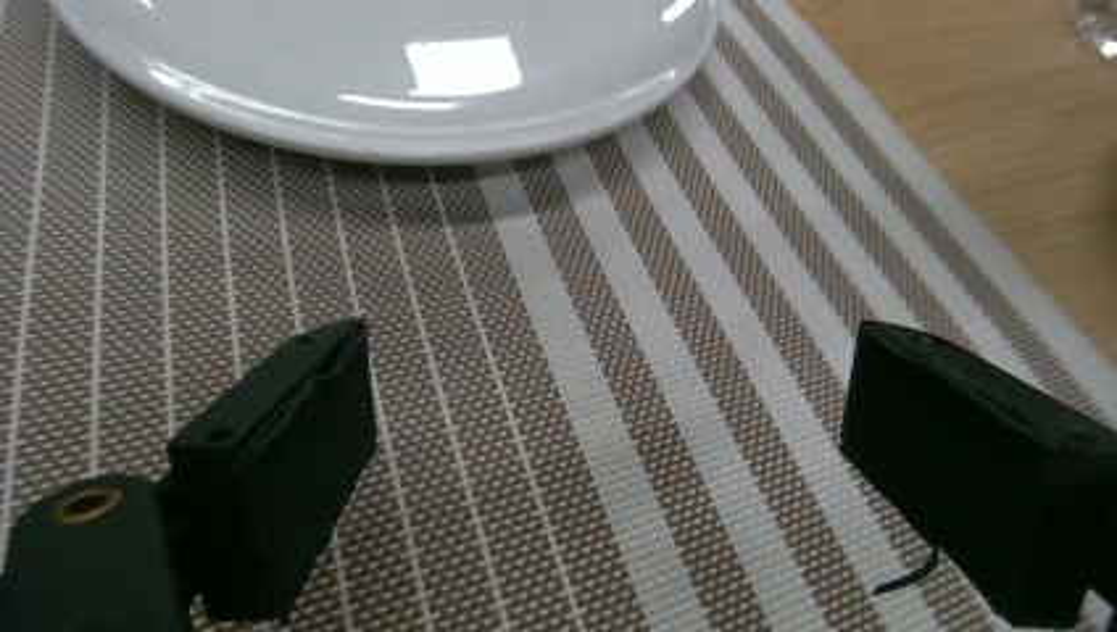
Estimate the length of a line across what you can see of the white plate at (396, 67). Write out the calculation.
Real size ≈ 14.1 cm
Edge pixels: (125, 81), (686, 81)
Size in the image = 686 − 125 = 561 px
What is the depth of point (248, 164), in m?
0.15
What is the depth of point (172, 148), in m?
0.14
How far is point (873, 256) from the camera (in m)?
0.16
